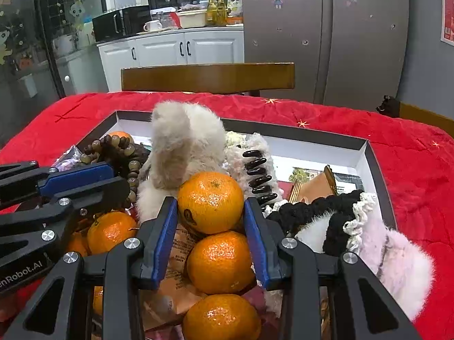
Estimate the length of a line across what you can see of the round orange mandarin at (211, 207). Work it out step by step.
True size ≈ 3.6 cm
Endpoints: (205, 172), (216, 233)
Size in pixels = √((216 - 205)² + (233 - 172)²) = 62 px
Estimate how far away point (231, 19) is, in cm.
133.5
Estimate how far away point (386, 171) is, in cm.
18.9
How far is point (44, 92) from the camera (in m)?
1.285
